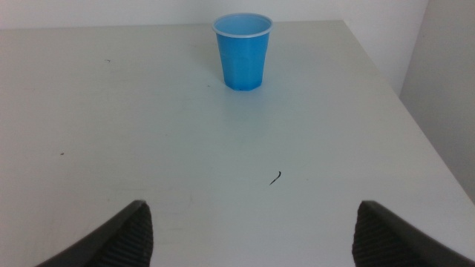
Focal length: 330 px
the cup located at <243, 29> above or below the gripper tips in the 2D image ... above
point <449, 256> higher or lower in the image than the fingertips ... lower
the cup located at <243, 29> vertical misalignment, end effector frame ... up 51 mm
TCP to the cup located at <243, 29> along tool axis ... 340 mm
